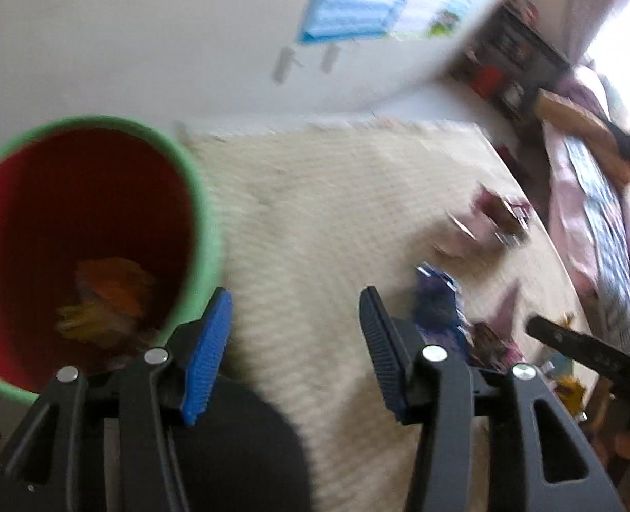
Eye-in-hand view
closer one (pixel (x=61, y=126), pixel (x=411, y=255)): pixel (x=61, y=126)
larger camera distance pixel (x=364, y=34) or pixel (x=142, y=461): pixel (x=364, y=34)
pixel (x=298, y=178) depth estimate (cm): 30.3
